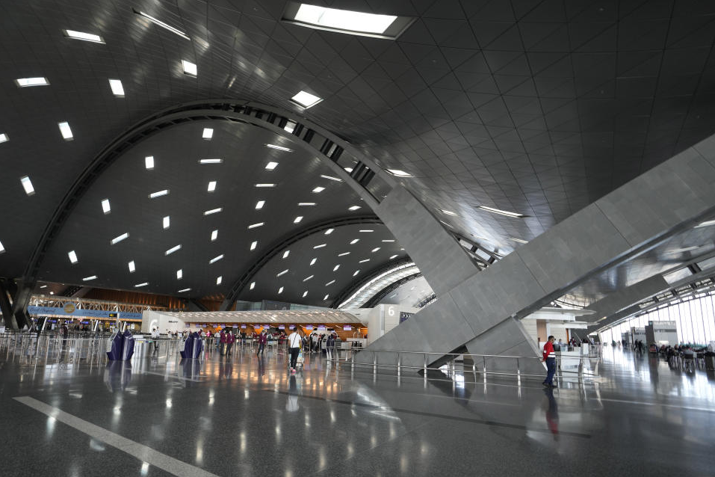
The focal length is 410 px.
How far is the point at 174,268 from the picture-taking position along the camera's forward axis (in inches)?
1853

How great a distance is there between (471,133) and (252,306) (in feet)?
153

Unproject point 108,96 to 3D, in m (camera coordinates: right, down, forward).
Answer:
(-14.22, -8.13, 23.32)

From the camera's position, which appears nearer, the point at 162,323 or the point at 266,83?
the point at 266,83

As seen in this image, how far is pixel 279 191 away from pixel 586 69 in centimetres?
3053

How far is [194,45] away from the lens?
633 inches

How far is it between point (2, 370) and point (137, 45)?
13.7 metres

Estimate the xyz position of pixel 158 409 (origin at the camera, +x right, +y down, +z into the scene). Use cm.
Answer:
(-341, 292, 699)

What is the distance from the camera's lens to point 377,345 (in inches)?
656

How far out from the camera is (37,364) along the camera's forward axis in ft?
48.1

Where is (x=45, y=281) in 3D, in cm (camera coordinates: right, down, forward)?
(-3231, 446, 4231)

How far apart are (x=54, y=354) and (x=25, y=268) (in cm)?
2266

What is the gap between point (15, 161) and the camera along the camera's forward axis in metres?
26.6

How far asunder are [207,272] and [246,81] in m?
38.0

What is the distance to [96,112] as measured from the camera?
24909mm

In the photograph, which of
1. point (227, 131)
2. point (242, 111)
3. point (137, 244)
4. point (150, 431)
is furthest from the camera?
point (137, 244)

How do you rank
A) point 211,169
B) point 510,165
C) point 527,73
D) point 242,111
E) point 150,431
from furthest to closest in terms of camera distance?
point 211,169 → point 242,111 → point 510,165 → point 527,73 → point 150,431

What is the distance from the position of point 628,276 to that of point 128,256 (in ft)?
161

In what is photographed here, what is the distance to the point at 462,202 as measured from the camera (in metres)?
23.8

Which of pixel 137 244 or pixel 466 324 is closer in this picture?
pixel 466 324

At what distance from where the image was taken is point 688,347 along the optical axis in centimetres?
2524

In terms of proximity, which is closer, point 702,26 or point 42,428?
point 42,428

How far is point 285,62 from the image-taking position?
14202mm
